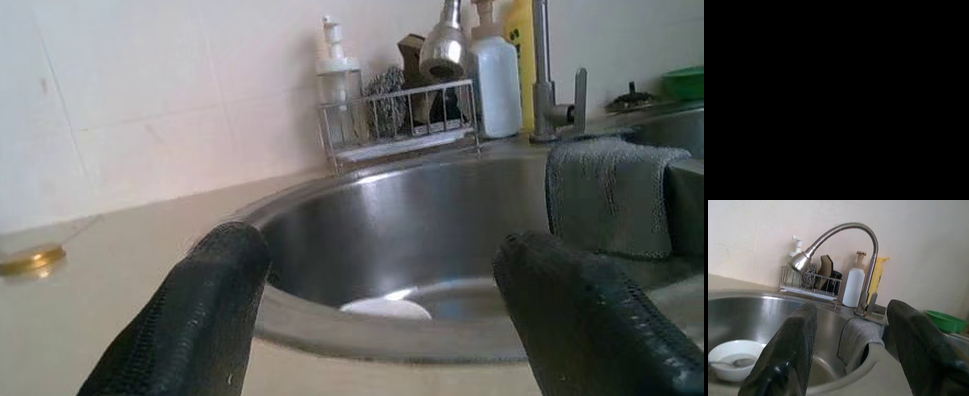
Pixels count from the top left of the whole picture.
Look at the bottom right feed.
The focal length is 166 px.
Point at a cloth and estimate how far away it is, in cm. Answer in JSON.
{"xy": [858, 340], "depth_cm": 38.2}
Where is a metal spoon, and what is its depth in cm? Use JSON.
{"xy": [732, 363], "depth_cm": 39.5}
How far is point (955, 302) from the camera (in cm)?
71.4
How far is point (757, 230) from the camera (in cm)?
56.9
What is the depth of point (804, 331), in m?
0.067
